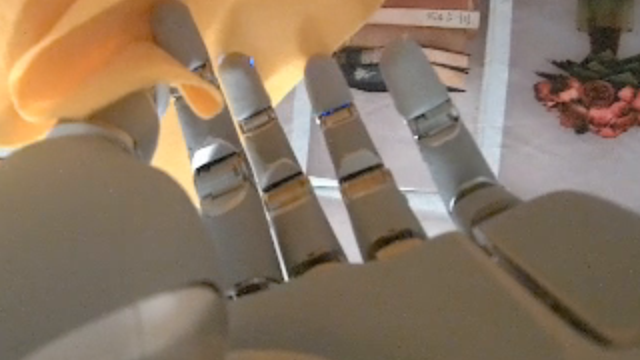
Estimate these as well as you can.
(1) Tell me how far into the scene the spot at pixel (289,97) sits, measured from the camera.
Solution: 0.438 m.
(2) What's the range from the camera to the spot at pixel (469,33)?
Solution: 0.411 m.
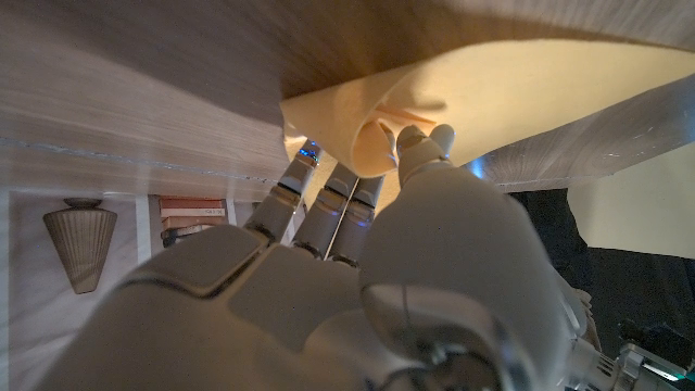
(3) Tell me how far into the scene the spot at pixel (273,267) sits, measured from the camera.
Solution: 0.067 m.
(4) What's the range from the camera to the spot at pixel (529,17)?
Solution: 0.093 m.
